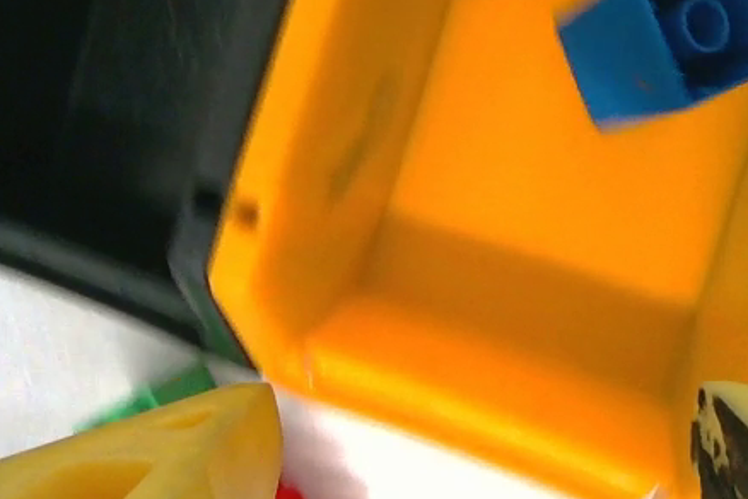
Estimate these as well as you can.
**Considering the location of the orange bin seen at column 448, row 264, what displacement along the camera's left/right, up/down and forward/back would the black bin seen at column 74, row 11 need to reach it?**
Right by 12.7 cm, down by 8.2 cm and back by 1.7 cm

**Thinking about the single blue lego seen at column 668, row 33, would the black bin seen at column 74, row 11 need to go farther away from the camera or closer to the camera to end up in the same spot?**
Closer

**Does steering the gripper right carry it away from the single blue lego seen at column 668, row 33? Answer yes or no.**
No

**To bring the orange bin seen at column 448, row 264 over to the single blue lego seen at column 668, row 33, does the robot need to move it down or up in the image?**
Up

